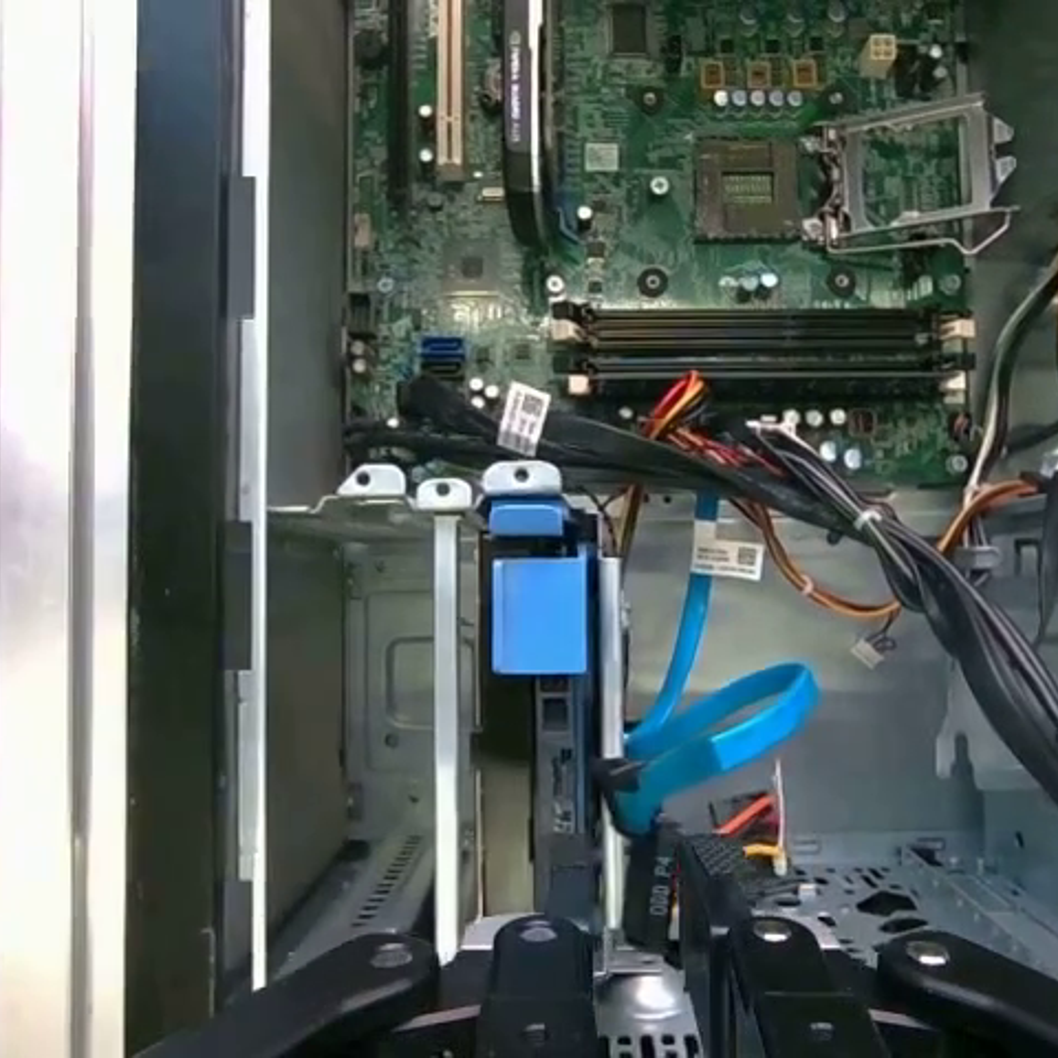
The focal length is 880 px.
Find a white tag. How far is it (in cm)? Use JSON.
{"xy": [737, 560], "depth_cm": 30.0}
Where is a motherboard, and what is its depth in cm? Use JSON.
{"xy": [620, 197], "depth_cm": 34.8}
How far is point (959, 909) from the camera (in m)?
0.293
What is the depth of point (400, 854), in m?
0.309
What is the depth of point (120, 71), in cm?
36.5
